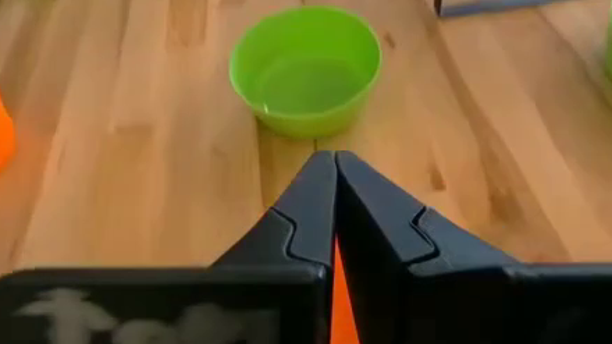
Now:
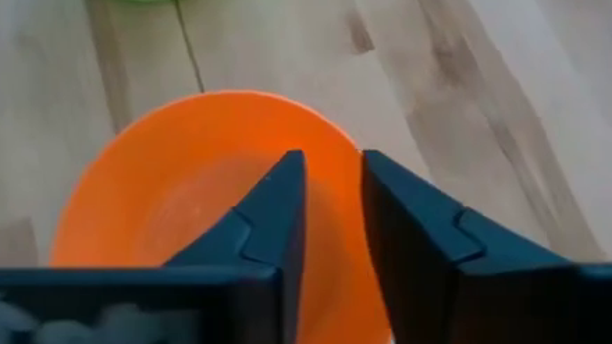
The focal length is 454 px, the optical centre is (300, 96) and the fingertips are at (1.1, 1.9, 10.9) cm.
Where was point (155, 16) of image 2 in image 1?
[299, 148]
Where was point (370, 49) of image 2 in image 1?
[443, 189]
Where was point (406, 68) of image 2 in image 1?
[468, 206]
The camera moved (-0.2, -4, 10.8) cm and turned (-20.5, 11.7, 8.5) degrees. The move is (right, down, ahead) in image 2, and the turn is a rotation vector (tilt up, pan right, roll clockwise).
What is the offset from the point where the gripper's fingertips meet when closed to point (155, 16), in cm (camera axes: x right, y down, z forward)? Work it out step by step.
Match in image 1: (299, 148)
Lens distortion: small
Without the rotation = (299, 148) rotated by (20.5, -11.7, -8.5) degrees = (199, -11)
Disparity in x = 199 - 155 = 44 px
Pixels from centre = 199 - 300 = -101 px
Depth = (focal length * move right - pixels from centre * move ahead) / disparity = (454 * (-0.2) - (-101) * 10.8) / 44 = (-90.8 - (-1090.8)) / 44 = 1000 / 44 = 22.7 cm
Right of the camera = (x - centre x) * depth / focal length = (155 - 300) * 22.7 / 454 = -7.2 cm
Down from the camera = (y - centre y) * depth / focal length = (16 - 96) * 22.7 / 454 = -4.0 cm
From the fingertips = (right, down, depth) - fingertips = (-7.2, -4.0, 22.7) - (1.1, 1.9, 10.9) = (-8.3, -5.9, 11.8) cm
Between the fingers? no
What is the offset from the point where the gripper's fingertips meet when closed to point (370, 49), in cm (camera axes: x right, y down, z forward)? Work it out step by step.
Match in image 1: (443, 189)
Lens distortion: small
Without the rotation = (443, 189) rotated by (20.5, -11.7, -8.5) degrees = (345, 10)
Disparity in y = 10 - 49 = -39 px
Pixels from centre = 10 - 96 = -86 px
Depth = (focal length * move down - pixels from centre * move ahead) / disparity = (454 * (-4) - (-86) * 10.8) / (-39) = (-1816 - (-928.8)) / (-39) = -887.2 / (-39) = 22.7 cm
Right of the camera = (x - centre x) * depth / focal length = (370 - 300) * 22.7 / 454 = 3.5 cm
Down from the camera = (y - centre y) * depth / focal length = (49 - 96) * 22.7 / 454 = -2.3 cm
From the fingertips = (right, down, depth) - fingertips = (3.5, -2.3, 22.7) - (1.1, 1.9, 10.9) = (2.4, -4.2, 11.8) cm
Between the fingers? no
